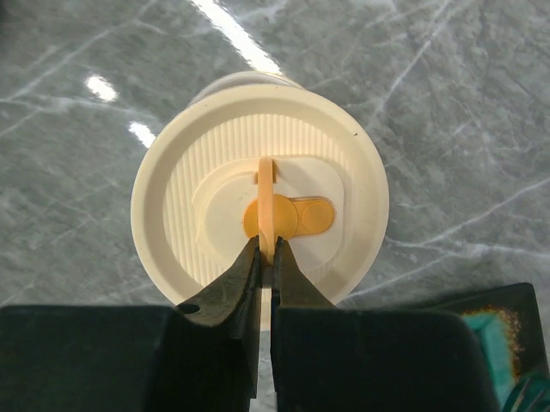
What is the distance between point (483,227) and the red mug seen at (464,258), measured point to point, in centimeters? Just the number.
Red mug not found.
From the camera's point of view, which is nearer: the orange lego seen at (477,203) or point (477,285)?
No orange lego in view.
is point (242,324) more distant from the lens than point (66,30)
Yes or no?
No.
